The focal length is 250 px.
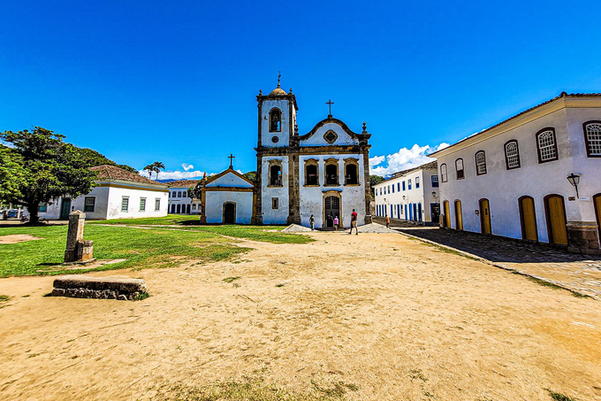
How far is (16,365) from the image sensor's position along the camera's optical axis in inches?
115

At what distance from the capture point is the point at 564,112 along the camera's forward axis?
11.0 metres

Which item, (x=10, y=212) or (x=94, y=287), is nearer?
(x=94, y=287)

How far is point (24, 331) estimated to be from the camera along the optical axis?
369cm

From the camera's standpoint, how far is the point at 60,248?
1027cm

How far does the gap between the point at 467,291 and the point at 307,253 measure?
18.6 feet

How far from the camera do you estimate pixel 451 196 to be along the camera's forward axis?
19839mm

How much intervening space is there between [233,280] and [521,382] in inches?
212

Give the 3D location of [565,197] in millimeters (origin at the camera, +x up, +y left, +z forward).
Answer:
(130, -11887, 11114)

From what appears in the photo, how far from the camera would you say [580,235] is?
10419 millimetres

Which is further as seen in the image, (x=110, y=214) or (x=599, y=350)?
(x=110, y=214)

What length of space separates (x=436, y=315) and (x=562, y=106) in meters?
13.1

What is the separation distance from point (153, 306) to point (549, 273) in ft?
33.4

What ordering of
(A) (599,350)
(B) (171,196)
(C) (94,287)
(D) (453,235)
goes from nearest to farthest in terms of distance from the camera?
1. (A) (599,350)
2. (C) (94,287)
3. (D) (453,235)
4. (B) (171,196)

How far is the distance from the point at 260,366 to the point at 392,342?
184 centimetres

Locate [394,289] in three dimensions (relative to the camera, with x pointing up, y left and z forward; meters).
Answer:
(-2.02, -2.14, 5.69)

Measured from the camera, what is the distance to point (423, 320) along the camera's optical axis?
4184 mm

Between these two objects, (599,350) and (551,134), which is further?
(551,134)

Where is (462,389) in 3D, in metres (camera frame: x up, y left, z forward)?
(-1.95, -1.67, 2.60)

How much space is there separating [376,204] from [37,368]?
44307 millimetres

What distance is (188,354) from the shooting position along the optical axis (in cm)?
318

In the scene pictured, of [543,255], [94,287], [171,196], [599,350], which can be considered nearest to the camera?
[599,350]

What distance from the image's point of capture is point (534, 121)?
12.5 metres
